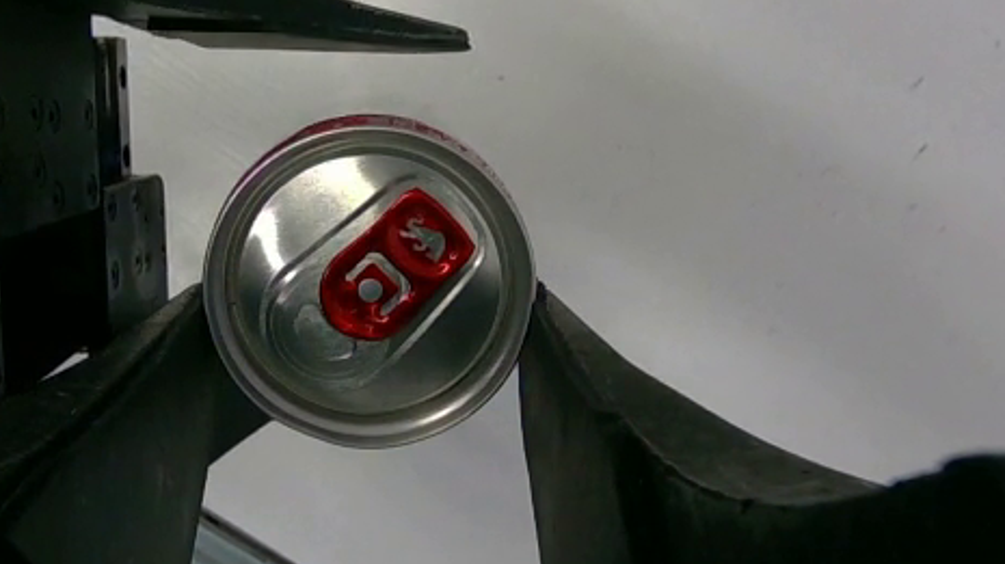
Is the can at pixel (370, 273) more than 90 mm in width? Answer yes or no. no
